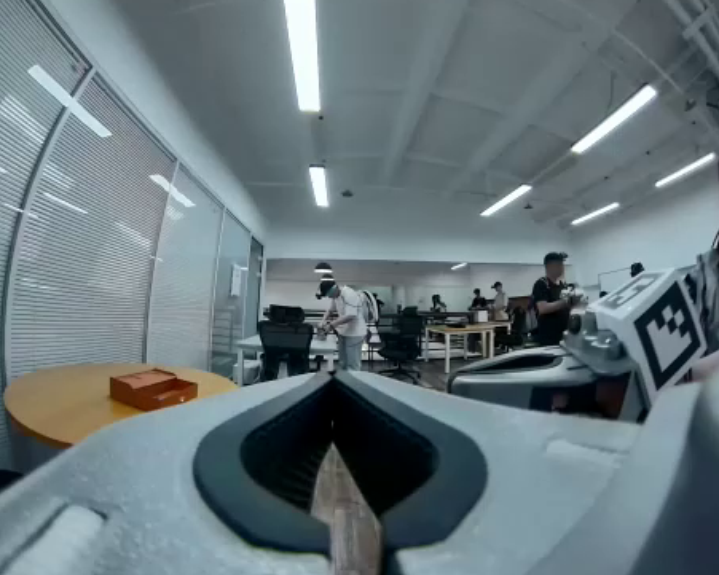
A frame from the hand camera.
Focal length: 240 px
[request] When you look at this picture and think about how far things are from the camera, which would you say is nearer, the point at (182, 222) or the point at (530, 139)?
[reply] The point at (182, 222).
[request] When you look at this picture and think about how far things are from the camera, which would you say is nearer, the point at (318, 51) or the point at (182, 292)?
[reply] The point at (318, 51).
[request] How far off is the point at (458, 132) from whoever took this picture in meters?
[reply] About 3.0 m.
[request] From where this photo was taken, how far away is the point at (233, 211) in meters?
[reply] About 2.9 m.
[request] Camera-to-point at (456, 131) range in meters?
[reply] About 3.0 m.
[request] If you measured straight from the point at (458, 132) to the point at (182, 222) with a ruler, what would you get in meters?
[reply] About 3.8 m.
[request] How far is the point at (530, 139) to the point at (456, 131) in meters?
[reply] About 1.3 m.
